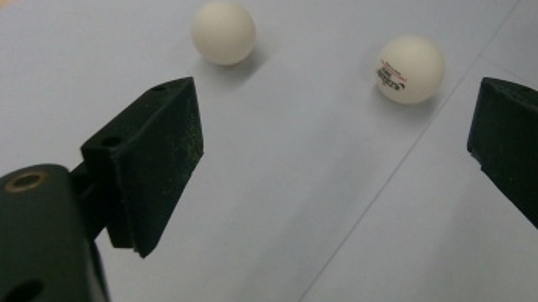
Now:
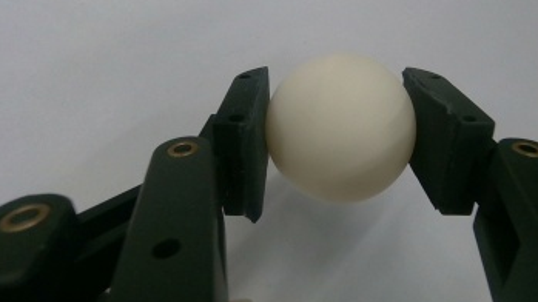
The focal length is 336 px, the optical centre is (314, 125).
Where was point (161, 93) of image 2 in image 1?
[143, 46]
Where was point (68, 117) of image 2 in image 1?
[94, 66]
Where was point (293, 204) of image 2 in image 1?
[221, 90]
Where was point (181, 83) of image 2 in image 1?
[155, 40]
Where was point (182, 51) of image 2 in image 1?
[155, 23]
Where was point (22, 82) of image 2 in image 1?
[68, 53]
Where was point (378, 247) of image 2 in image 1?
[273, 105]
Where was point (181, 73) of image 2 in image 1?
[154, 35]
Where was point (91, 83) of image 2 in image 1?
[104, 48]
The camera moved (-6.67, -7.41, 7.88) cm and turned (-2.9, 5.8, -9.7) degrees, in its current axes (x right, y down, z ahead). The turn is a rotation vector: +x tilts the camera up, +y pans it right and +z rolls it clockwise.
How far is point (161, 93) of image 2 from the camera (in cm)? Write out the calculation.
Same point in image 1: (143, 46)
Lens distortion: small
With the camera's turn undone = (143, 46) rotated by (2.9, -5.8, 9.7) degrees = (114, -10)
Shift in y = -10 − 93 = -103 px
Pixels from centre = -10 − 125 = -135 px
Depth = (focal length × move down − pixels from centre × move ahead) / shift = (336 × (-7.41) − (-135) × 7.88) / (-103) = (-2489.76 − (-1063.8)) / (-103) = -1425.96 / (-103) = 13.8 cm
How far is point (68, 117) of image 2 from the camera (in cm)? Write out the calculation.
Same point in image 1: (94, 66)
Lens distortion: small
With the camera's turn undone = (94, 66) rotated by (2.9, -5.8, 9.7) degrees = (55, 0)
Shift in y = 0 − 117 = -117 px
Pixels from centre = 0 − 125 = -125 px
Depth = (focal length × move down − pixels from centre × move ahead) / shift = (336 × (-7.41) − (-125) × 7.88) / (-117) = (-2489.76 − (-985)) / (-117) = -1504.76 / (-117) = 12.9 cm
